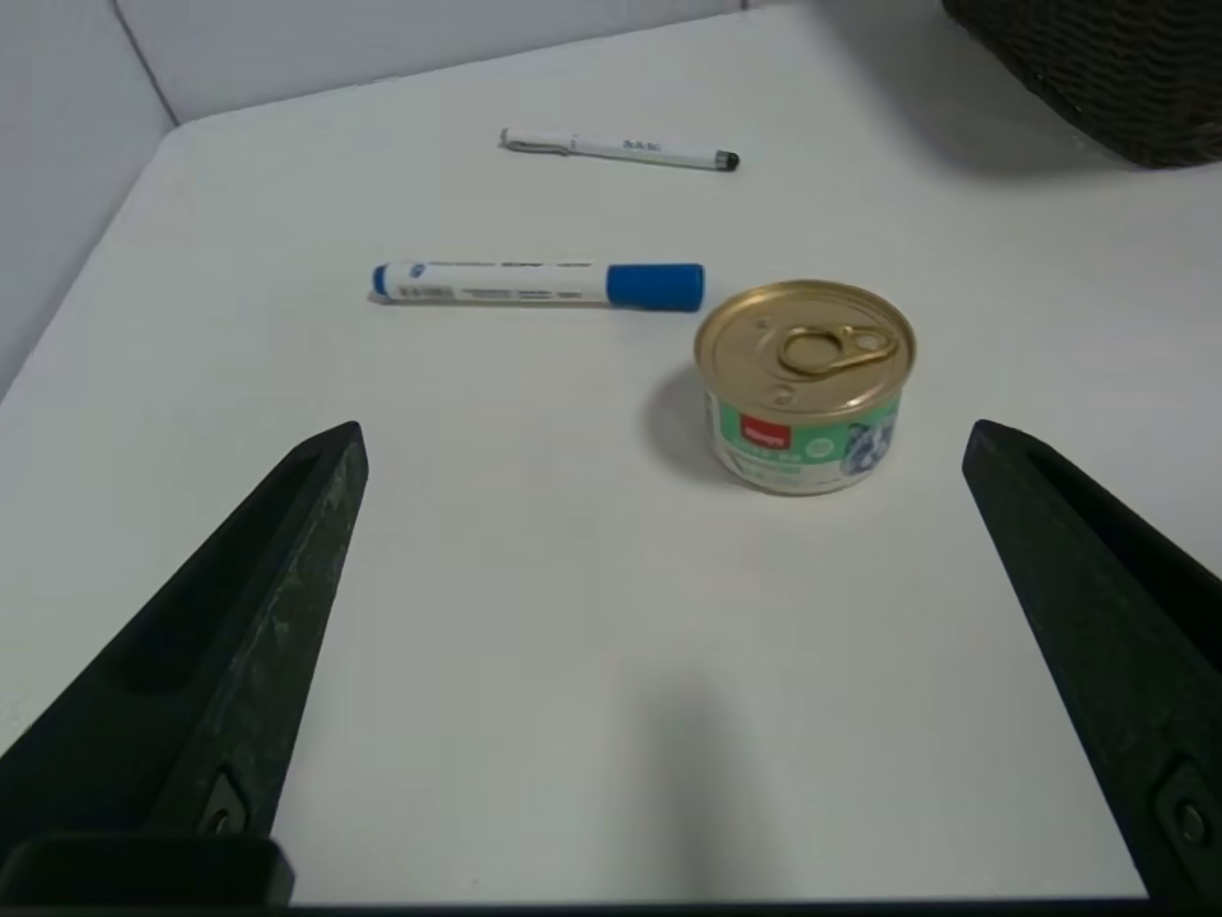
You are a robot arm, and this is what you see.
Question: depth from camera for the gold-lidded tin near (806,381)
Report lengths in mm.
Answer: The depth is 240 mm.

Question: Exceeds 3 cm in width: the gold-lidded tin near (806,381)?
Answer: yes

